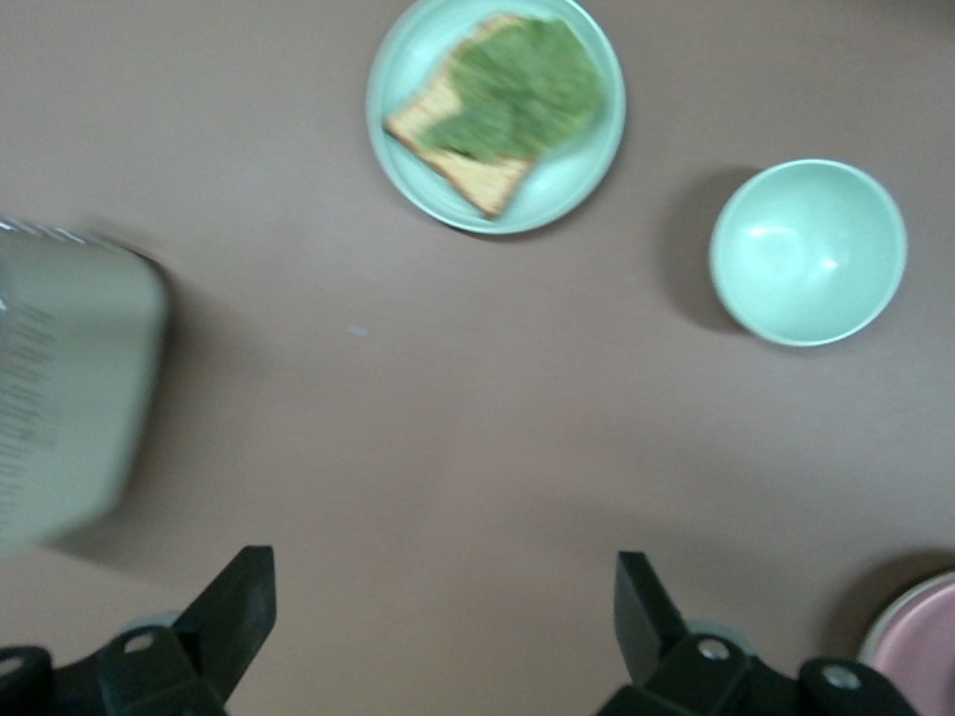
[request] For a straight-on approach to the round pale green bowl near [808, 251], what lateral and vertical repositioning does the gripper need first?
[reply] Right: 26.9 cm, up: 12.6 cm.
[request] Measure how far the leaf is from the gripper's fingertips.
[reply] Approx. 37.5 cm.
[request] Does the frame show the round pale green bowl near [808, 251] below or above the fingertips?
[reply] Above.
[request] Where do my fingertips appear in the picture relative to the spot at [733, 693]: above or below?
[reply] Above.
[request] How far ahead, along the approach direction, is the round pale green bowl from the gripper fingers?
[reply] Approx. 30.5 cm.
